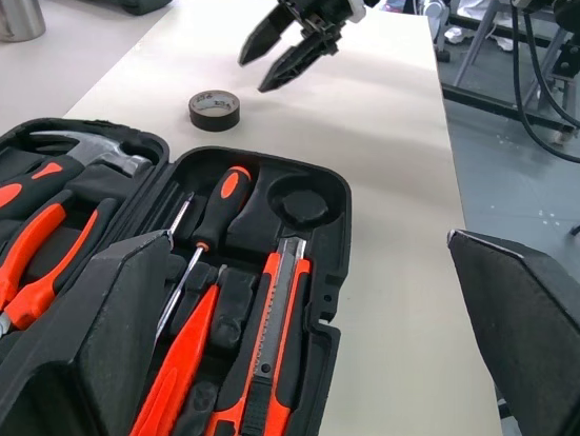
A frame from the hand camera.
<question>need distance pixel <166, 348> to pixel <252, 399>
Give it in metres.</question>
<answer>0.057</answer>
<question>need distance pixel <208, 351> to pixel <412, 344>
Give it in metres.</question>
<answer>0.127</answer>
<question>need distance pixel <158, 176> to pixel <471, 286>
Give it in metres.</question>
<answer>0.273</answer>
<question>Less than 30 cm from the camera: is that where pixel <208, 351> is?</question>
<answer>yes</answer>
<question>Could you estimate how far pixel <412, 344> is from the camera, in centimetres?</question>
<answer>26.5</answer>
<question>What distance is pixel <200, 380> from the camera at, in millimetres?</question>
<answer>223</answer>
